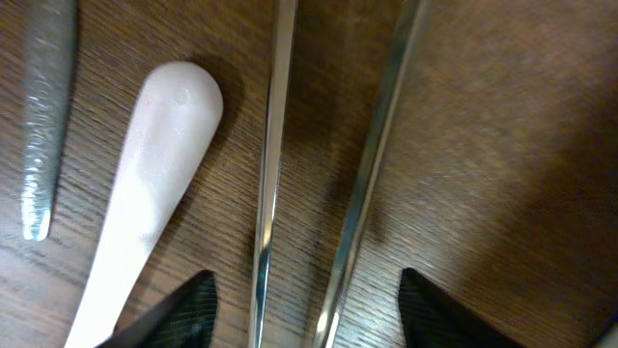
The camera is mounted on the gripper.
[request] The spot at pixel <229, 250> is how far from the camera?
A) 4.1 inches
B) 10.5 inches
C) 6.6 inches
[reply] A
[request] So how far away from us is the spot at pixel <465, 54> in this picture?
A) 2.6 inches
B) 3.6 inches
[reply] B
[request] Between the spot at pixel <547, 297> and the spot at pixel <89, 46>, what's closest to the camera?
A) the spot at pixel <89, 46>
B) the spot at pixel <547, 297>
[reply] A
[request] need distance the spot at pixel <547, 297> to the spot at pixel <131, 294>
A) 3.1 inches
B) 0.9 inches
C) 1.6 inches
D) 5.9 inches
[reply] D
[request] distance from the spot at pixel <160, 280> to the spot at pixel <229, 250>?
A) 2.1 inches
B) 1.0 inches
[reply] B
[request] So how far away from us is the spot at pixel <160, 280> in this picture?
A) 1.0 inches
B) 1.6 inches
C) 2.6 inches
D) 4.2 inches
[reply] D
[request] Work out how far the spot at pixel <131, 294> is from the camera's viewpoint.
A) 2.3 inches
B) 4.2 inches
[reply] B
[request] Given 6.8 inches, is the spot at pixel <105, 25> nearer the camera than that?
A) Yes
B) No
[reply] A
